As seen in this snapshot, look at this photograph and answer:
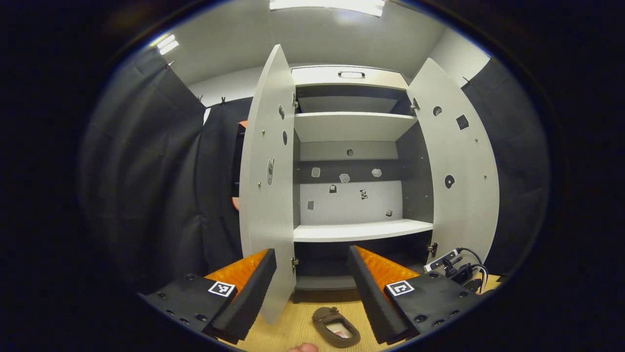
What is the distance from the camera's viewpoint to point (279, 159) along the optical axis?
1.184 ft

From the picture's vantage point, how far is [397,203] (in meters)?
0.75

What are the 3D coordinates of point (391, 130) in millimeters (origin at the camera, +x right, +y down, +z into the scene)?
(385, -269, 655)

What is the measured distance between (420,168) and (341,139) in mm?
439

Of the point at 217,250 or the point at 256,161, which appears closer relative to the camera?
the point at 256,161

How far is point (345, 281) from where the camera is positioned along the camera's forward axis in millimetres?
438

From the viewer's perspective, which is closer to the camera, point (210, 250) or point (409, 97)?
point (409, 97)

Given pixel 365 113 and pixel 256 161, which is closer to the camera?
pixel 256 161

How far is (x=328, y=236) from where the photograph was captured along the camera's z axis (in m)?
0.48

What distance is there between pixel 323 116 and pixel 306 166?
31.7cm

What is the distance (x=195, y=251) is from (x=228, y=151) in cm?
81.7

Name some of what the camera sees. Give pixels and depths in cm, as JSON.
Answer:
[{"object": "open cabinet", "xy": [351, 127], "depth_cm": 65.6}]

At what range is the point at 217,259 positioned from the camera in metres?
0.84

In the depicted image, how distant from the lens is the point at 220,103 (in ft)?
3.42

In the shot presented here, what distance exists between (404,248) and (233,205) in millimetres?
1077

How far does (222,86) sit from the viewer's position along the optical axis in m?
1.41

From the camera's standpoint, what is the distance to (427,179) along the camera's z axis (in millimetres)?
490

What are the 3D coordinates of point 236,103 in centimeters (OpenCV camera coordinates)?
(-63.0, -72.2, 105.2)
